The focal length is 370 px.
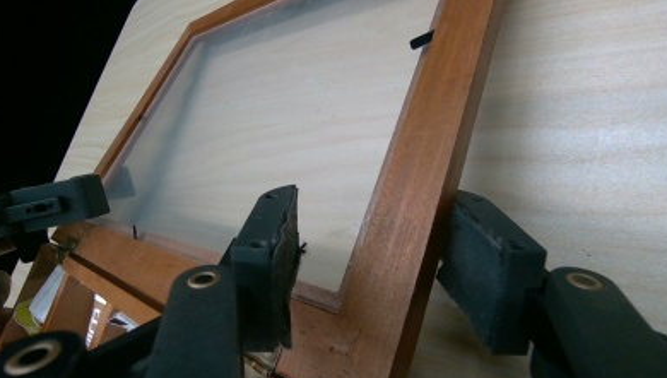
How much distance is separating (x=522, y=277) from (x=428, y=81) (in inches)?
2.15

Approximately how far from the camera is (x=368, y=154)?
16.4cm

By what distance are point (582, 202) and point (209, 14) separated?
0.310 metres

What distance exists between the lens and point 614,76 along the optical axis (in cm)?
11.4

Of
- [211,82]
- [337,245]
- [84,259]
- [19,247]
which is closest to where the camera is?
[337,245]

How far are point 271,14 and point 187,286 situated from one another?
24.2cm

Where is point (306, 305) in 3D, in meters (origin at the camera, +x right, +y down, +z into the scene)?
(-0.006, 0.029, 0.091)

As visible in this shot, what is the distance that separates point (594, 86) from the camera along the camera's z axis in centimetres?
11.6

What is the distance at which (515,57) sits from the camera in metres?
0.136

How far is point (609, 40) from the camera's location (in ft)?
0.387

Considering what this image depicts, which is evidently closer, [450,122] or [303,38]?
[450,122]

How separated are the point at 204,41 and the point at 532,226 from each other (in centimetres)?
29.7

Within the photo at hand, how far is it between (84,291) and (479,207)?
20.9cm

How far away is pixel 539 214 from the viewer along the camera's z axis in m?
0.114

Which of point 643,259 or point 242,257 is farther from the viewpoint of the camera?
point 643,259

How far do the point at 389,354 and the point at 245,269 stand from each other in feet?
0.108

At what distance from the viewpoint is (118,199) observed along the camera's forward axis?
11.49 inches

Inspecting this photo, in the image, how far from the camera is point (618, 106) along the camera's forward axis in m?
0.110

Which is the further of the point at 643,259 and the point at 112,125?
the point at 112,125

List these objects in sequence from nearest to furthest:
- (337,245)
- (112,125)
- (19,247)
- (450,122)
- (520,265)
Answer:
1. (520,265)
2. (450,122)
3. (337,245)
4. (19,247)
5. (112,125)

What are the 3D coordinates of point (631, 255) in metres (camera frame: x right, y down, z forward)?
(0.079, 0.018, 0.097)

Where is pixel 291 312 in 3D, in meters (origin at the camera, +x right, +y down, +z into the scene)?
(-0.010, 0.030, 0.092)

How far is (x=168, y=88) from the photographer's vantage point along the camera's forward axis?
0.326 m
